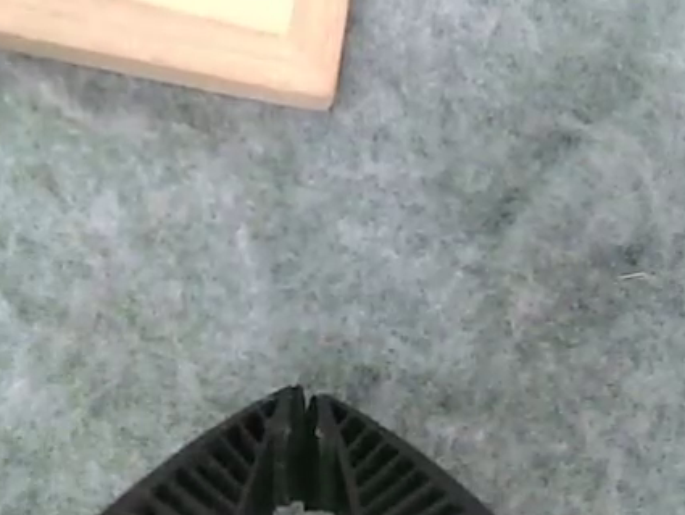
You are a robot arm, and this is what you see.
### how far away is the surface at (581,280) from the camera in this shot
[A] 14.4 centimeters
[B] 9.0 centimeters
A

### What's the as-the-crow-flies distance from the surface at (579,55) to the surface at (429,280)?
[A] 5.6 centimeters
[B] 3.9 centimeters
A

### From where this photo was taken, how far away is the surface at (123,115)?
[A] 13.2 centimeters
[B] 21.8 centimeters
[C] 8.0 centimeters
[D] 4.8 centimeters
A

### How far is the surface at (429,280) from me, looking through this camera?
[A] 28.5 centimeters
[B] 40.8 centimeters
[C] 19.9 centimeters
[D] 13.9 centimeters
D

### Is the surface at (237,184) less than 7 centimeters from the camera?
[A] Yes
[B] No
B

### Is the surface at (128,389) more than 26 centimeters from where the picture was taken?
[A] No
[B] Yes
A

